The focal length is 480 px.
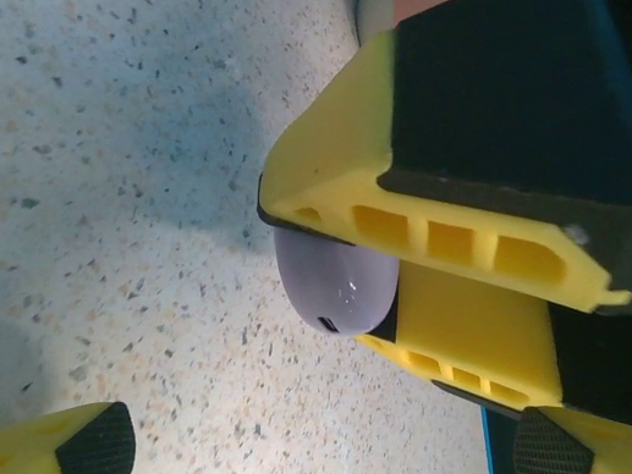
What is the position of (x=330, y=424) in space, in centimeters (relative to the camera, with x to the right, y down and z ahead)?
(0.6, 8.2, 20.5)

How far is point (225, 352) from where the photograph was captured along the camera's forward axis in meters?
0.15

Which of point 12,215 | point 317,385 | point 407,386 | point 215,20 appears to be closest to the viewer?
point 12,215

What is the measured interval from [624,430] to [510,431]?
537mm

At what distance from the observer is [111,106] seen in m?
0.13

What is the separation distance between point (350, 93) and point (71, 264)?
7.3 centimetres

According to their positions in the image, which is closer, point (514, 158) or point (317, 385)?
point (514, 158)

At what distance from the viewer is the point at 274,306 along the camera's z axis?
0.18 meters

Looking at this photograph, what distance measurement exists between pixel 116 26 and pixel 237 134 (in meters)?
0.06

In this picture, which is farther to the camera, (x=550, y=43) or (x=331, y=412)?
(x=331, y=412)

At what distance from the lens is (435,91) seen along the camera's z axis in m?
0.08

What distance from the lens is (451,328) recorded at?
120 mm

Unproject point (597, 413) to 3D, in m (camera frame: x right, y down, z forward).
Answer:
(0.061, 0.038, 0.101)

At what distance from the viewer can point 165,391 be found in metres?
0.13

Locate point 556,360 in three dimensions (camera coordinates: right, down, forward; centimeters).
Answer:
(5.7, 2.9, 11.0)

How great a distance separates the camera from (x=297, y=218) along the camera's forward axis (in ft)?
0.32

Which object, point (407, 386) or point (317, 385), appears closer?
point (317, 385)

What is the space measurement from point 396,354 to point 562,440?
0.195 feet

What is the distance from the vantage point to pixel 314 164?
0.291ft

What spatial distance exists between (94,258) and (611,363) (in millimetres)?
123

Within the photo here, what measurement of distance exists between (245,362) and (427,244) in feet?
0.32

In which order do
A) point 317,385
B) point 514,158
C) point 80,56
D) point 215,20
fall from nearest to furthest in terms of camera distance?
point 514,158
point 80,56
point 215,20
point 317,385

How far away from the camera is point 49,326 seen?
102 mm
